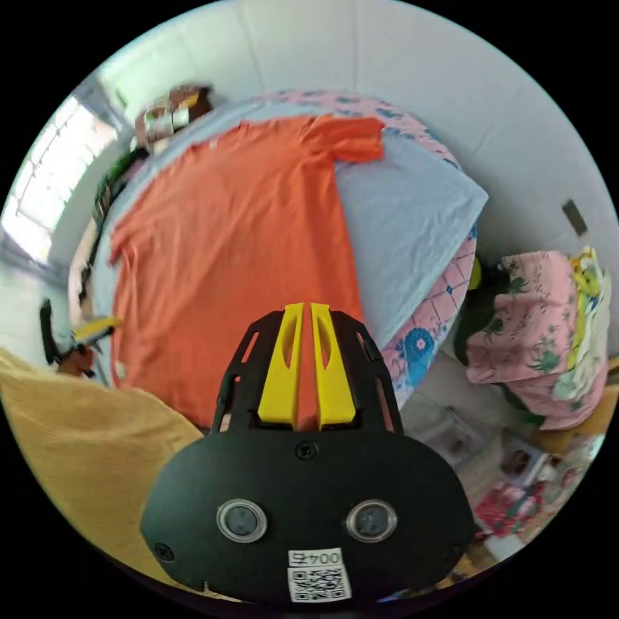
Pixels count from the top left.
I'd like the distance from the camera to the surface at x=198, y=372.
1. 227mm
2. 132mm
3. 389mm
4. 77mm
1
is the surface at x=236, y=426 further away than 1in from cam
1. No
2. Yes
2
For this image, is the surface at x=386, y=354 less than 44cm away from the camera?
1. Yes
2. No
1
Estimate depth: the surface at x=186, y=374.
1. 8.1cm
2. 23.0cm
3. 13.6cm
2
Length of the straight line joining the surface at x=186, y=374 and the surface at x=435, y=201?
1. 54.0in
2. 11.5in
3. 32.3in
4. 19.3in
4
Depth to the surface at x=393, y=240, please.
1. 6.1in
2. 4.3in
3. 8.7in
3
